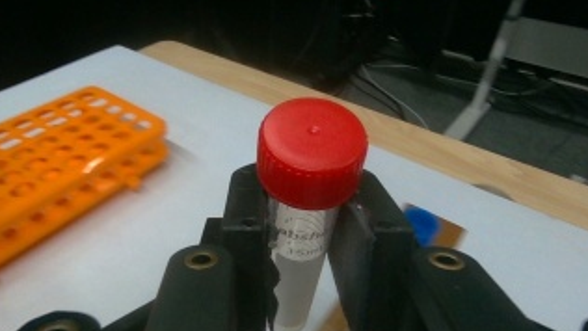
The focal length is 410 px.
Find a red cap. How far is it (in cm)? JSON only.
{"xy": [311, 136], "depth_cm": 6.8}
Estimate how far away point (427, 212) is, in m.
0.18
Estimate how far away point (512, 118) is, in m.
1.62
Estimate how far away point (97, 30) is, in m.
1.30
